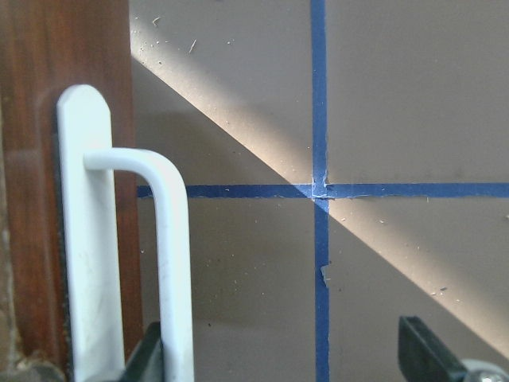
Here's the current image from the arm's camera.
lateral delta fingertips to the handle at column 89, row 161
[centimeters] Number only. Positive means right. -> -6.8
